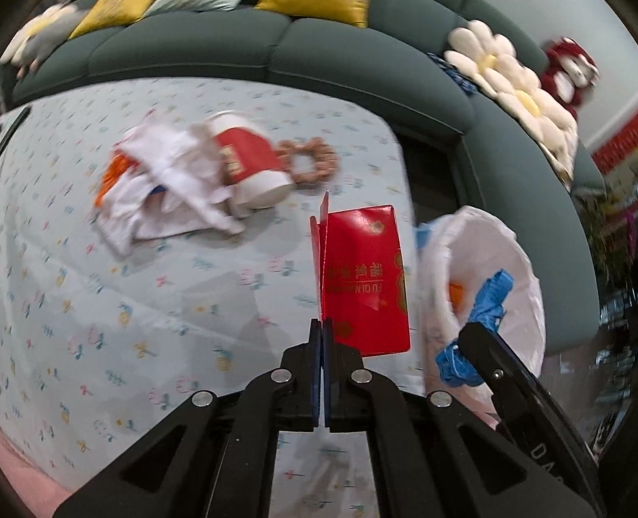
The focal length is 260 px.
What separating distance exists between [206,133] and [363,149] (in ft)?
0.668

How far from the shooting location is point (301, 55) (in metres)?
0.548

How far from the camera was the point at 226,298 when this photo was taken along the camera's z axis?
20.2 cm

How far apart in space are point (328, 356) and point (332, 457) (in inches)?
6.16

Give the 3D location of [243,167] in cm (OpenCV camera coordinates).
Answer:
(-6.0, -7.2, 18.8)

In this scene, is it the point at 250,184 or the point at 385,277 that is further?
the point at 250,184

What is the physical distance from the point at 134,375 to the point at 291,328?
145mm

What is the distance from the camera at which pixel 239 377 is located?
18.0 centimetres

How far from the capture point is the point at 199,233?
0.709 ft

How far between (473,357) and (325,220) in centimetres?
11.4

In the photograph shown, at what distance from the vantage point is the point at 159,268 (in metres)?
0.194

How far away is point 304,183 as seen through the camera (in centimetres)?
26.4

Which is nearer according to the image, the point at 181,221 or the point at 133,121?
the point at 181,221

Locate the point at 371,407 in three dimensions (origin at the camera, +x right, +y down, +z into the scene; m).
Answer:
(0.015, 0.043, 0.065)

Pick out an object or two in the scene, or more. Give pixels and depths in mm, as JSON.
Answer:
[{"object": "crumpled white cloth", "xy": [172, 189], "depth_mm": 185}, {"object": "red-and-white paper cup", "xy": [251, 165], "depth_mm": 190}, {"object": "brown scrunchie", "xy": [309, 160], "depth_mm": 281}, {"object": "floral-cloth table", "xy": [114, 289], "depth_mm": 174}]

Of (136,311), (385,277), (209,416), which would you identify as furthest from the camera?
(136,311)

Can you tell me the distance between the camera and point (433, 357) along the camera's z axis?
0.761ft

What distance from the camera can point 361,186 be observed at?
0.287m
